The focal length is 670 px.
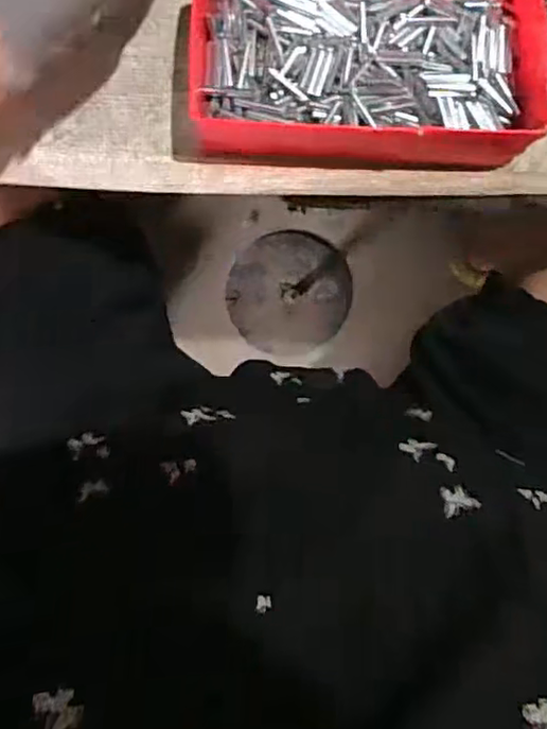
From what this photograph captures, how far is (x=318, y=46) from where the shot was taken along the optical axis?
361 millimetres

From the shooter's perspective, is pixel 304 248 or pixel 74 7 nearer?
pixel 74 7

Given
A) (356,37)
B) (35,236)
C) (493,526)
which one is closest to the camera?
(493,526)

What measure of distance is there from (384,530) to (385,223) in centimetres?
68.5

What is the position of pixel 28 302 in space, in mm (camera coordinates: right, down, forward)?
(-163, -44, 451)

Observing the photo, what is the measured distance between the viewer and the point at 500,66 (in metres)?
0.360

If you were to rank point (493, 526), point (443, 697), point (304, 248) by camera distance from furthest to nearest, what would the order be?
1. point (304, 248)
2. point (493, 526)
3. point (443, 697)

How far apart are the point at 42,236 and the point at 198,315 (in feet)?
1.588

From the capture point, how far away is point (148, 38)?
1.241 ft

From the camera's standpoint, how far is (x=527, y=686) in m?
0.260

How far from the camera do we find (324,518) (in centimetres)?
31.7

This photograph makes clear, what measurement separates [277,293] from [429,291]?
21.8 cm

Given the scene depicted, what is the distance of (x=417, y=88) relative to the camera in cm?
36.3

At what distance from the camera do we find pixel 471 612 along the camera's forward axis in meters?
0.281

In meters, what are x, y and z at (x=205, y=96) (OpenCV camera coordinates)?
(-0.040, -0.154, 0.364)

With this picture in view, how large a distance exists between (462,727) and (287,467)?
0.414 feet

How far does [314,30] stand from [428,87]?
7.5cm

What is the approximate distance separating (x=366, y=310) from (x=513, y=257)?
0.217 meters

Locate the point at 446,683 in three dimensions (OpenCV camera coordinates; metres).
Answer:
(0.063, 0.111, 0.264)

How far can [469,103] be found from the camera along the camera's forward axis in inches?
14.22

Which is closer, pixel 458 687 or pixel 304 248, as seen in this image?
pixel 458 687

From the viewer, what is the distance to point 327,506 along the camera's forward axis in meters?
0.321

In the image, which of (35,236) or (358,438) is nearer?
(358,438)
